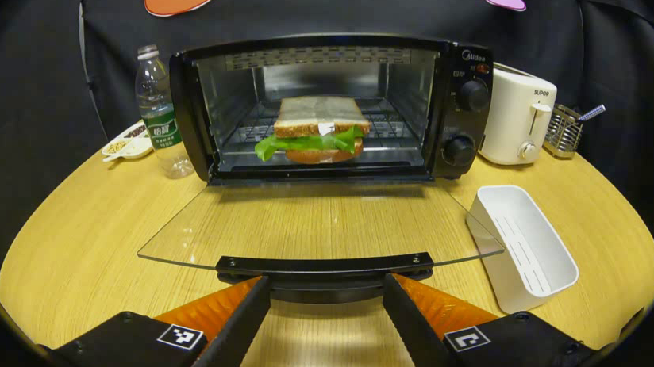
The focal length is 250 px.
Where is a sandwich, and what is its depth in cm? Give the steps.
Location: (323, 127)
Edge pixels: (274, 129), (369, 129)
Size in pixels = 369 − 274 = 95 px
Real size ≈ 9.6 cm
Distance from the camera = focal length × real size ÷ size in pixels = 250 × 9.6 ÷ 95 = 25.3 cm
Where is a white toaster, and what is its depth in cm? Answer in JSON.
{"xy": [524, 93], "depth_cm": 24.2}
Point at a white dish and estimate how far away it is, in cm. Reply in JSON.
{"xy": [140, 148], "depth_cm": 38.8}
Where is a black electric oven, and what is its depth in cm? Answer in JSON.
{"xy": [415, 81], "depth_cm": 26.6}
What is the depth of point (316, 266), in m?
0.143
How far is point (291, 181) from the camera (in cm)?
28.1
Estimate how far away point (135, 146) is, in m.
0.393
